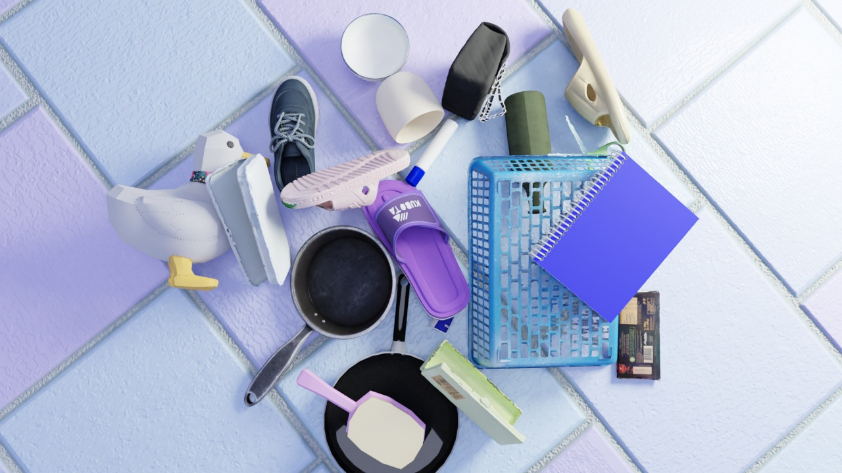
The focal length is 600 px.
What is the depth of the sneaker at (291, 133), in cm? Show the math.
Edge pixels: (293, 76), (293, 181)
Physical size parallel to the image plane ≈ 17.8 cm
Apparent size = 181 − 76 = 105 px
Distance from the camera = focal length × physical size / apparent size = 600 × 17.8 / 105 = 101.7 cm
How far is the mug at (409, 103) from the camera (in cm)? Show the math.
Edge pixels: (390, 76), (425, 136)
Physical size parallel to the image plane ≈ 12.0 cm
Apparent size = √((425 − 390)² + (136 − 76)²) = 69 px
Distance from the camera = focal length × physical size / apparent size = 600 × 12.0 / 69 = 104.3 cm
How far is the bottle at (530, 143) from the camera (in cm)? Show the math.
Edge pixels: (522, 91), (537, 213)
Physical size parallel to the image plane ≈ 21.2 cm
Apparent size = √((537 − 522)² + (213 − 91)²) = 123 px
Distance from the camera = focal length × physical size / apparent size = 600 × 21.2 / 123 = 103.4 cm
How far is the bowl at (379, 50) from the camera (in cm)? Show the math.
Edge pixels: (340, 47), (409, 47)
Physical size parallel to the image plane ≈ 12.1 cm
Apparent size = 409 − 340 = 69 px
Distance from the camera = focal length × physical size / apparent size = 600 × 12.1 / 69 = 105.2 cm
